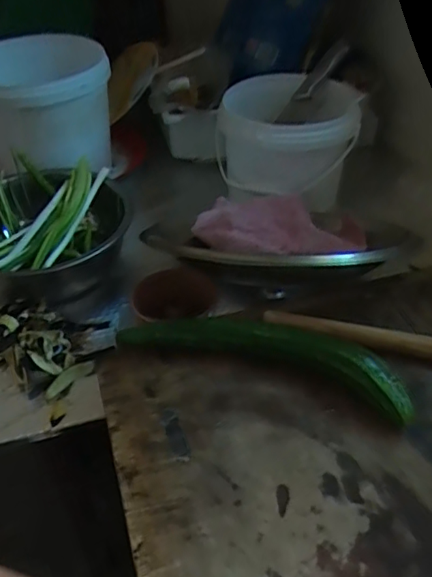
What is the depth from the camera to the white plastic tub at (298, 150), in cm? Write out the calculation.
Edges: (214, 134), (359, 134)
Physical size across the line of sight: about 22.4 cm
Size in pixels = 359 - 214 = 145 px
Focal length: about 540 px
Distance from the camera = focal length * physical size / size in pixels = 540 * 22.4 / 145 = 83.4 cm
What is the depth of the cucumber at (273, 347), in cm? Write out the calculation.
Edges: (119, 330), (413, 413)
Physical size across the line of sight: about 28.8 cm
Size in pixels = sqrt((413 - 119)^2 + (413 - 330)^2) = 305 px
Distance from the camera = focal length * physical size / size in pixels = 540 * 28.8 / 305 = 51.0 cm
